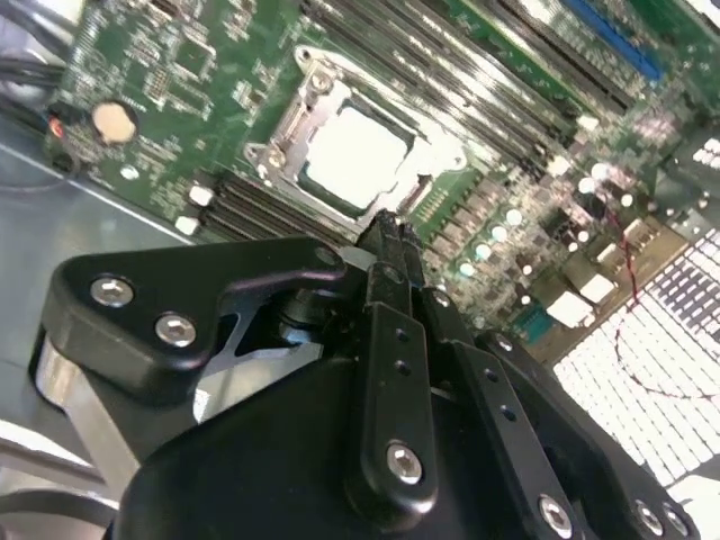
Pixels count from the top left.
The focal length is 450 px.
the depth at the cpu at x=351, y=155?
Roughly 0.23 m.
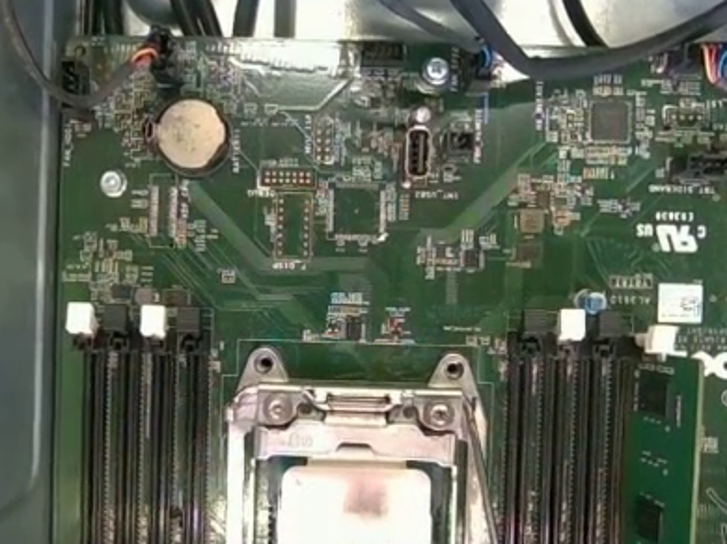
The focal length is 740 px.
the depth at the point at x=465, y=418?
Roughly 0.21 m.
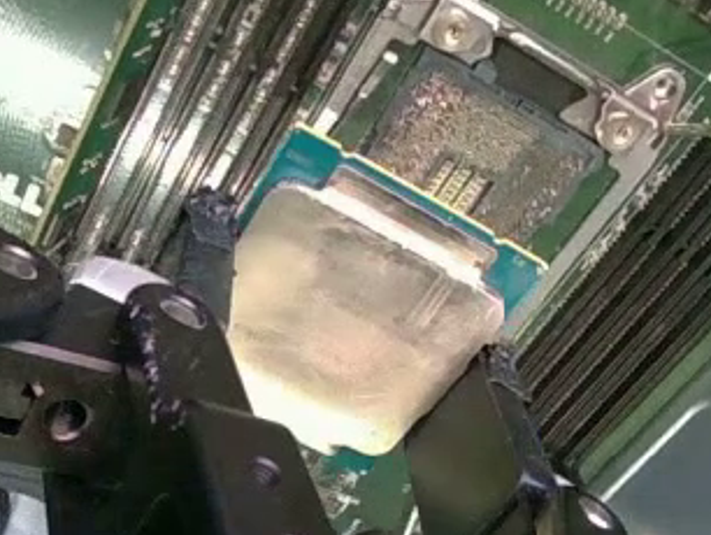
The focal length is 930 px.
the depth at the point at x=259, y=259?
Roughly 0.14 m.
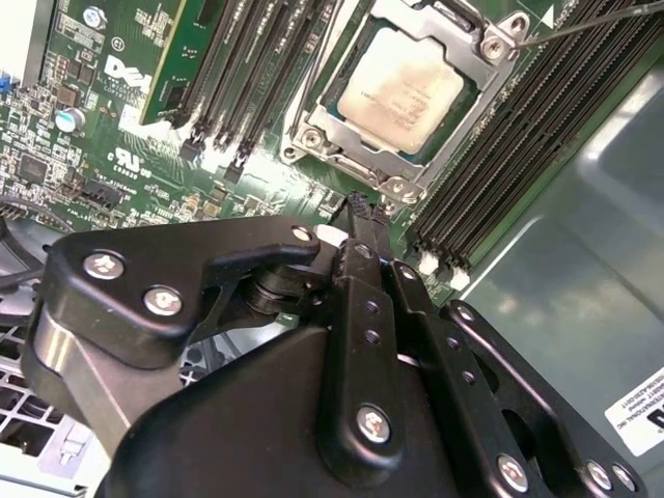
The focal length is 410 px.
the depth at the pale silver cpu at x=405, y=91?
Roughly 0.17 m.
